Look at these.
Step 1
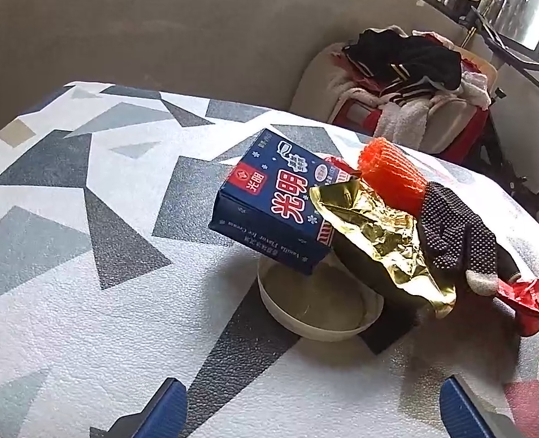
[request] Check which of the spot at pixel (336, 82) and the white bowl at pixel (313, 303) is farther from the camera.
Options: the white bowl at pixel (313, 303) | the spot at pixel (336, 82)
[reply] the spot at pixel (336, 82)
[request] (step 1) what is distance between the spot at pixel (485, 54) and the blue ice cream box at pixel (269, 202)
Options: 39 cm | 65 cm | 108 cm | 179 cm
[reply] 179 cm
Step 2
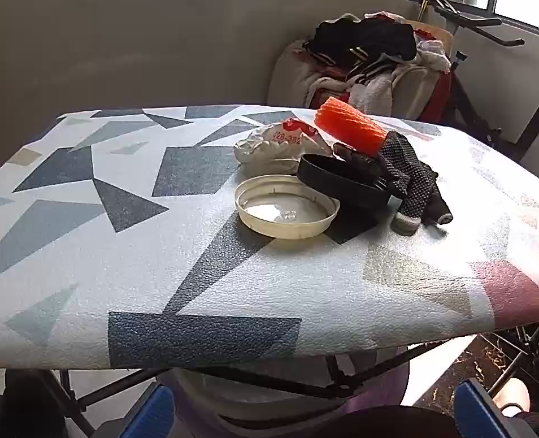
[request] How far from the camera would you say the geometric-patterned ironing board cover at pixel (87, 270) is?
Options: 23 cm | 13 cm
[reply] 23 cm
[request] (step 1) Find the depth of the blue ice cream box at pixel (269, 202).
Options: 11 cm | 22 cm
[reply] 22 cm
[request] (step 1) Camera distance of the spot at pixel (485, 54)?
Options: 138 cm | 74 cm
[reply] 138 cm
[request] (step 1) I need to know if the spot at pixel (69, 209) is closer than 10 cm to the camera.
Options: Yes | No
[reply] No
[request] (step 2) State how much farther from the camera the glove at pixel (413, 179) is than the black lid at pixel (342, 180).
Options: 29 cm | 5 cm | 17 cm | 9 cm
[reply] 5 cm
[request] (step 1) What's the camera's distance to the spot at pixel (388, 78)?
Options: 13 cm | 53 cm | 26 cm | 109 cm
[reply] 109 cm
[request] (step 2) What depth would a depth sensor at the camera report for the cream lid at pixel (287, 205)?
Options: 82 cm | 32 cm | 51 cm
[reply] 32 cm
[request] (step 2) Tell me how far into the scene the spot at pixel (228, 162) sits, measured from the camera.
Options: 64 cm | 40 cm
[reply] 40 cm
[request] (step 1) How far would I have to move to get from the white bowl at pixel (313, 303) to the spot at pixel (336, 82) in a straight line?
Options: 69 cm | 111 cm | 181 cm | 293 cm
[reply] 111 cm
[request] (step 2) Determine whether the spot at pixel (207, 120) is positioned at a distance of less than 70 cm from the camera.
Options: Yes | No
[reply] Yes
